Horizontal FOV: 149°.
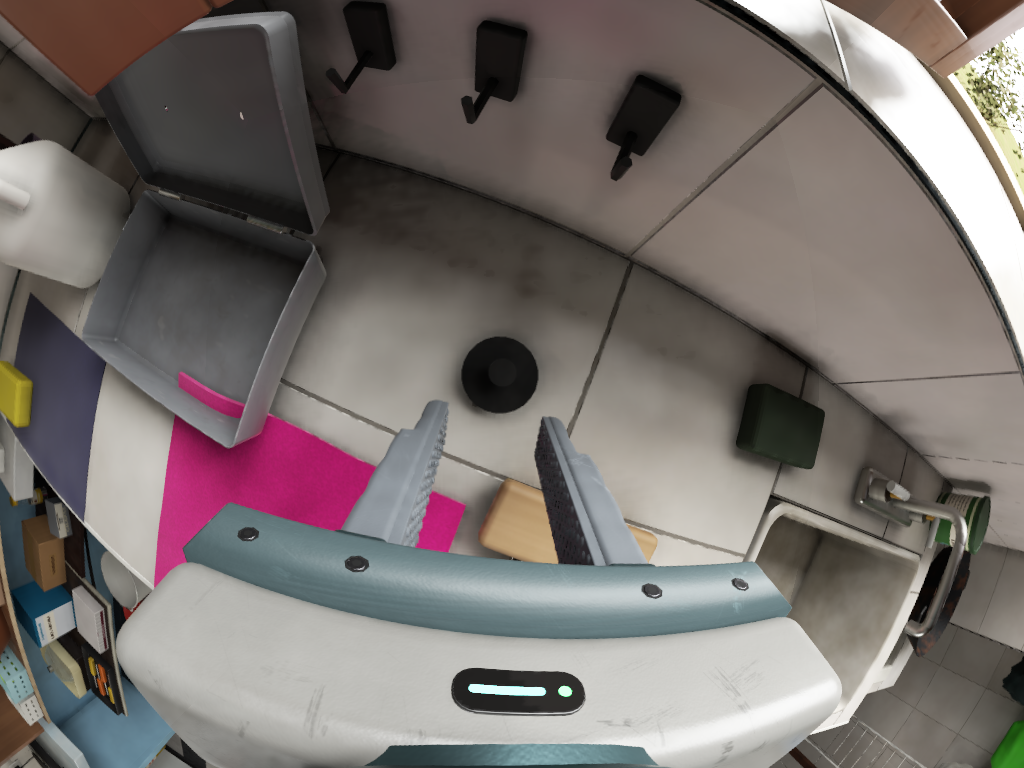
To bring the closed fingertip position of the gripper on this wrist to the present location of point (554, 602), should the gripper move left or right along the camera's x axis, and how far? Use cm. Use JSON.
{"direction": "right", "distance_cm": 1.8}

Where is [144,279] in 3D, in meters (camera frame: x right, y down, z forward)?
(-0.394, -0.112, 0.276)

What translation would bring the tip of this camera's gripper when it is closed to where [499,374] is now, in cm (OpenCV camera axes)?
(0.2, -3.1, 6.8)

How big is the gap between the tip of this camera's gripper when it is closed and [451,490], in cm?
12.5

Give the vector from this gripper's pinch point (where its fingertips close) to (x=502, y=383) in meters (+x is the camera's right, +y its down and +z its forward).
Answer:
(0.004, -0.025, 0.068)

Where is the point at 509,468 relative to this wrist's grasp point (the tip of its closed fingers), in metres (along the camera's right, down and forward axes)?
(0.008, 0.044, 0.106)

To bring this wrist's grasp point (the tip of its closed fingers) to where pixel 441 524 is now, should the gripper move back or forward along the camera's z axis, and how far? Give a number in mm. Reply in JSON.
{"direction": "forward", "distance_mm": 94}

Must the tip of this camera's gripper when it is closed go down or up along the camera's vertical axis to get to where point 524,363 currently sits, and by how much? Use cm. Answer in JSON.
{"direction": "up", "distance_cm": 4.0}

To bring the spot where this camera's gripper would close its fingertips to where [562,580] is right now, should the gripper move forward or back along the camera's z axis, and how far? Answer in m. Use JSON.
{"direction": "back", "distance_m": 0.137}

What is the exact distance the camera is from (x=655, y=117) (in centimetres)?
15.2

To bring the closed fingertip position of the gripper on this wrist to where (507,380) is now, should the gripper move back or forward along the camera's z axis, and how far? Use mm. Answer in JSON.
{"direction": "forward", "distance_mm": 69}

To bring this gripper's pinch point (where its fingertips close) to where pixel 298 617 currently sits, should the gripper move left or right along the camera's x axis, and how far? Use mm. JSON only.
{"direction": "left", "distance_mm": 23}

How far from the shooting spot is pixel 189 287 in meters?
0.283

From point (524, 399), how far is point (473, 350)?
0.179 ft

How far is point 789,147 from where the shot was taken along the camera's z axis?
0.133m

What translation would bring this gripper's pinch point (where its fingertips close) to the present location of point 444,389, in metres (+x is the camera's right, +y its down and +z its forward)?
(-0.044, -0.020, 0.104)

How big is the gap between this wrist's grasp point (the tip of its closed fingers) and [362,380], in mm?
151

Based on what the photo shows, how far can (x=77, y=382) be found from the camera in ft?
0.865

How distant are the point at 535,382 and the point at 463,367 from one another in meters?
0.057

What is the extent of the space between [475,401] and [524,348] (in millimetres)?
56
